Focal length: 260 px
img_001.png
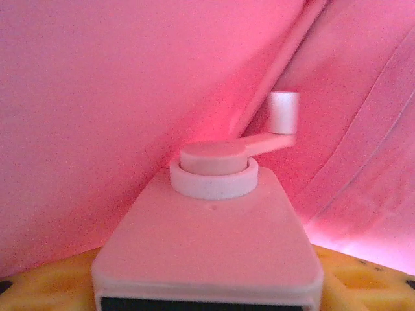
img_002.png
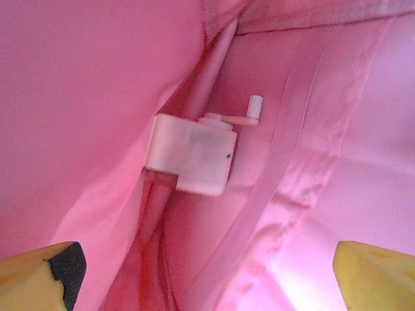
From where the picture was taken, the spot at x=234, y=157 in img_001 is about 8.8 centimeters away.
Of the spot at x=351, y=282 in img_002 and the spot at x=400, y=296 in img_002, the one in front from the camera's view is the spot at x=400, y=296 in img_002.
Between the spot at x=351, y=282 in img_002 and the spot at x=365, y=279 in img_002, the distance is 0.8 centimeters.
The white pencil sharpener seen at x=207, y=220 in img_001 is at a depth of 7.5 centimeters.
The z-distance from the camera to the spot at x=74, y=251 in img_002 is 8.8 centimeters.
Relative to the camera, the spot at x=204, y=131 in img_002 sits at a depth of 24.0 centimeters.
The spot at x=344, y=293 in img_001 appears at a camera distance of 5.8 centimeters.
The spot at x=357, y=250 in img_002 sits 8.1 centimeters from the camera.
